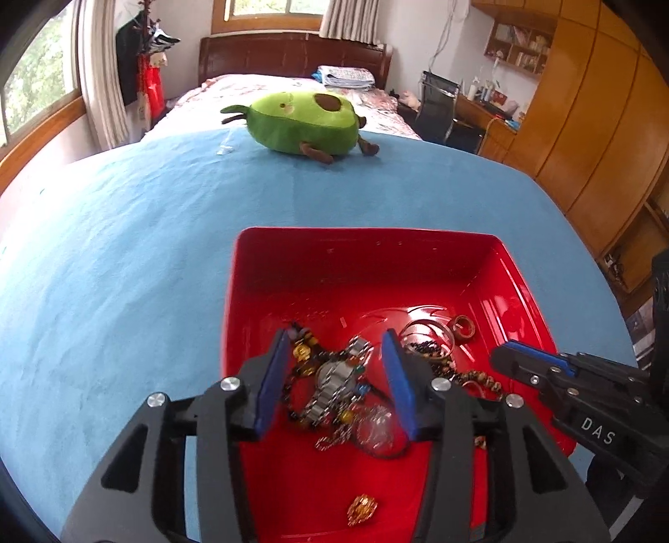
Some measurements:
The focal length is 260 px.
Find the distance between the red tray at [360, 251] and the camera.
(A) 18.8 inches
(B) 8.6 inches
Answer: B
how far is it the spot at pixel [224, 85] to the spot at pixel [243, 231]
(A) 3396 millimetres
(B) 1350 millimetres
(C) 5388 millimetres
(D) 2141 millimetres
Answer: D
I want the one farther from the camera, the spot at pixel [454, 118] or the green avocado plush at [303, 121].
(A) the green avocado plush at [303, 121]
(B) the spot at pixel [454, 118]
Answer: B
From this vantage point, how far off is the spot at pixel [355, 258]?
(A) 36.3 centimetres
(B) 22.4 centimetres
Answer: B
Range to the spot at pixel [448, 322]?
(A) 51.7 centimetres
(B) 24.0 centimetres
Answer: B
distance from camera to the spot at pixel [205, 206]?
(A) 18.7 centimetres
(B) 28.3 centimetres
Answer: B
